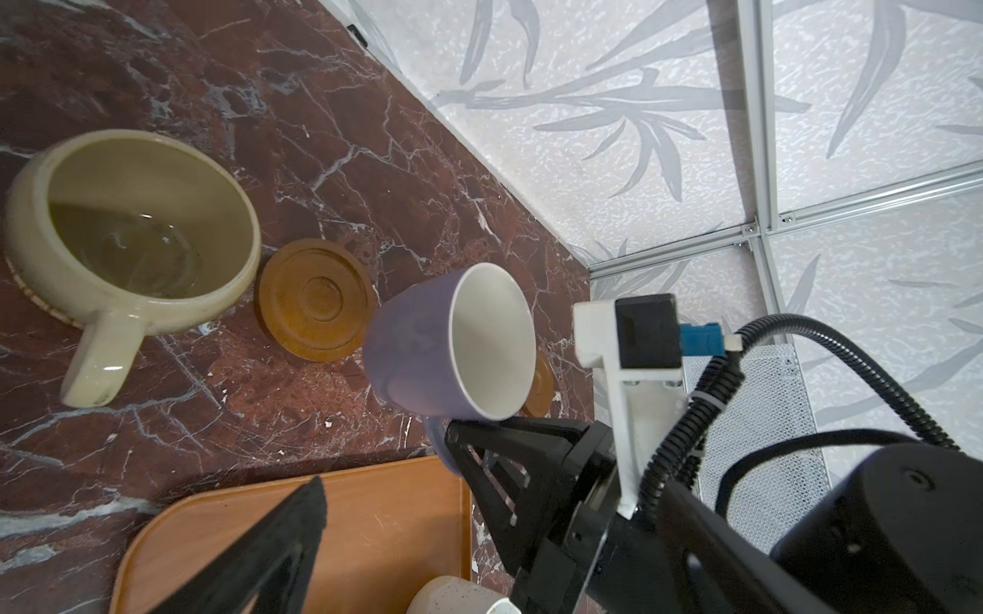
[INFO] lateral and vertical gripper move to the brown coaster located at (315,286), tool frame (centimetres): left 16.0, then down 4.3
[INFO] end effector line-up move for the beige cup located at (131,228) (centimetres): left 23.9, then up 2.7
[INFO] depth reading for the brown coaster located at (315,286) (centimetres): 32.5
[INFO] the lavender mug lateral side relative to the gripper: left
